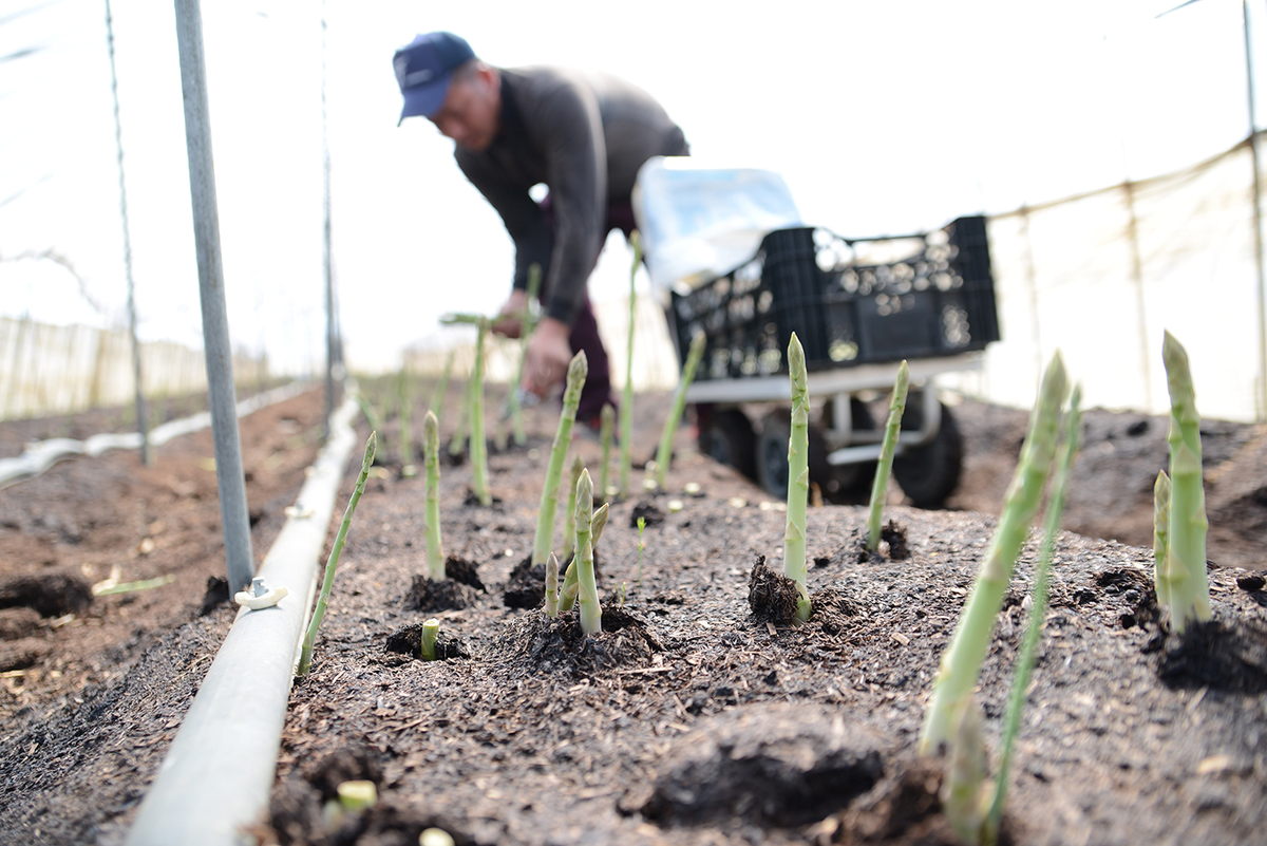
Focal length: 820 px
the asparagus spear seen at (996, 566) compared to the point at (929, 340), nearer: the asparagus spear seen at (996, 566)
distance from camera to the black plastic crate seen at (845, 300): 4.4 ft
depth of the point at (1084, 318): 7.0 ft
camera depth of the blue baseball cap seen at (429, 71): 4.4 ft
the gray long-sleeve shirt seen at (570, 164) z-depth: 4.6 ft
